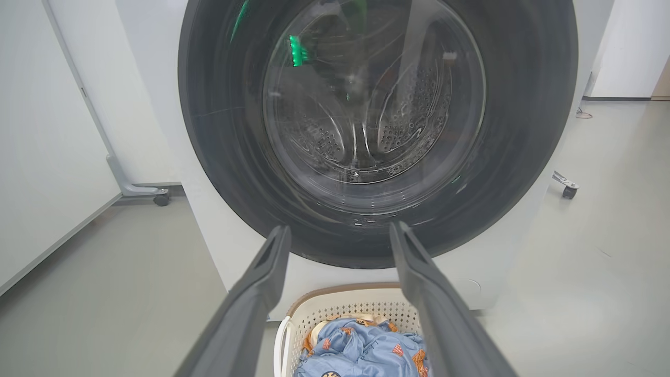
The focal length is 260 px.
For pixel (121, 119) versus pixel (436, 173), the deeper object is pixel (121, 119).
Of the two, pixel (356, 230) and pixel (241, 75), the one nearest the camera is pixel (241, 75).
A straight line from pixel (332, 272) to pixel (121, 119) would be 106 centimeters long.
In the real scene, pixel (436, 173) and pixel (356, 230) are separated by 16 centimeters, point to point.
